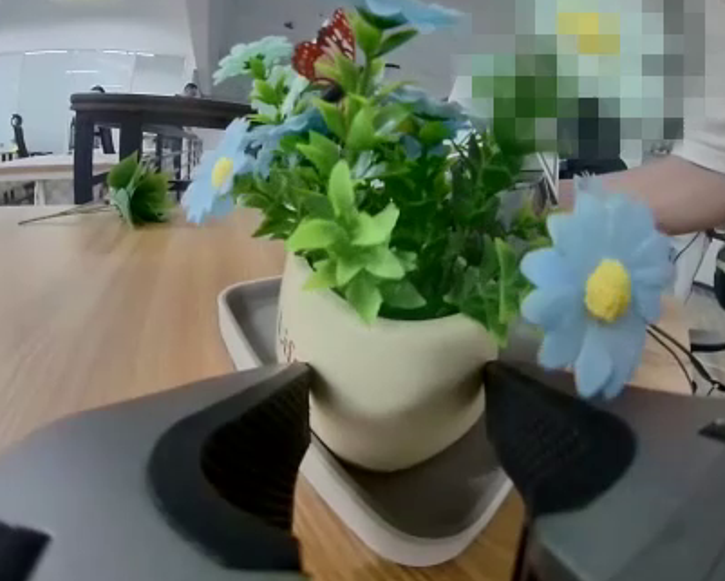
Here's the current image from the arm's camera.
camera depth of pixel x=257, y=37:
3671 millimetres
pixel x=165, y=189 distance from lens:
431 millimetres
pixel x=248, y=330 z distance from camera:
215 millimetres
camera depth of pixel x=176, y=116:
565 millimetres
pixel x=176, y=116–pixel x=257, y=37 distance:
5507 millimetres
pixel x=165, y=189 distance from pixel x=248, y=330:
411 millimetres
